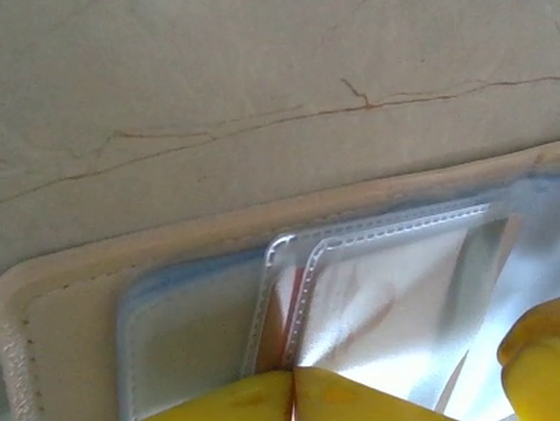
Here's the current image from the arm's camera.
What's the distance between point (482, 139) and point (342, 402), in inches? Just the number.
2.2
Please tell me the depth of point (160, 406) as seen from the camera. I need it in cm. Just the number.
8.5
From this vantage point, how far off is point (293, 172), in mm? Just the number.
79
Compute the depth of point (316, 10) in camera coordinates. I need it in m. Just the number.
0.066
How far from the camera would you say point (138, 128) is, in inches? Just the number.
2.4
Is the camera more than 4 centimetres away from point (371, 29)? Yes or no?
Yes
